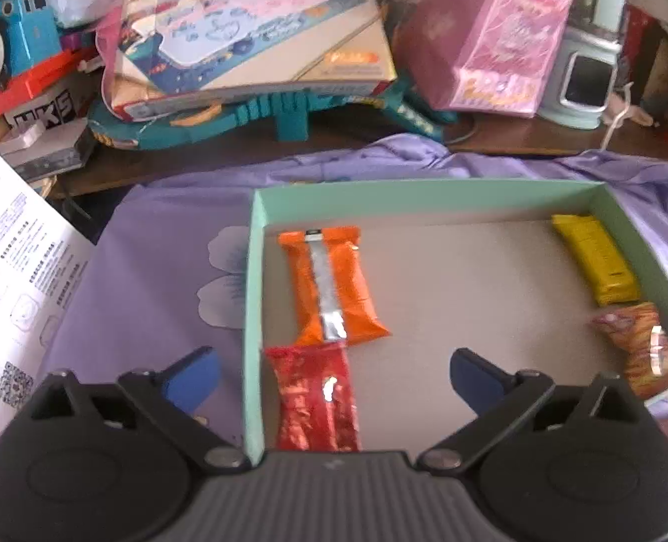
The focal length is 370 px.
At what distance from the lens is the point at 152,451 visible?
0.06m

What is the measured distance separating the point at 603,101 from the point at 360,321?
0.59 meters

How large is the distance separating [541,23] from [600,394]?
1.562 ft

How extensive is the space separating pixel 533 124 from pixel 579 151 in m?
0.09

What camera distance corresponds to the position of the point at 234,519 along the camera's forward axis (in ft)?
0.15

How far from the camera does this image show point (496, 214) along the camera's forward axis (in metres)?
0.35

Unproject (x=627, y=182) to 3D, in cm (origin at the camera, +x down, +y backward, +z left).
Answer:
(-12.6, -40.7, -43.4)

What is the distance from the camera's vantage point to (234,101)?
0.38 m

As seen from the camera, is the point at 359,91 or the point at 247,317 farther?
the point at 359,91

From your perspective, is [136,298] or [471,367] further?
[136,298]

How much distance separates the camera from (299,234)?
32.3 centimetres

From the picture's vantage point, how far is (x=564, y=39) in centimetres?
39.8

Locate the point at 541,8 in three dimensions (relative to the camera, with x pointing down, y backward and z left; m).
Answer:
(-0.317, -0.311, -0.254)

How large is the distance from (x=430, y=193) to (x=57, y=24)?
21.15 inches

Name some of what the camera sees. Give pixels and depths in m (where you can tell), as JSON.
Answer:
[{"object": "mint-green box", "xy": [252, 320], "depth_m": 0.244}, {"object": "toy train", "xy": [5, 49]}, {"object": "orange snack packet", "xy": [332, 285], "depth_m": 0.283}, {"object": "purple cloth", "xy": [155, 250], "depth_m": 0.336}, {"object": "striped chip bag", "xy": [643, 345], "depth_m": 0.225}, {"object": "boxed play mat", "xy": [250, 26], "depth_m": 0.335}]

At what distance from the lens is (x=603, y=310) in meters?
0.29

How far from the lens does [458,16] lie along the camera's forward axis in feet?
1.13

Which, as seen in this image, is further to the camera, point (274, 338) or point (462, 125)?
point (462, 125)
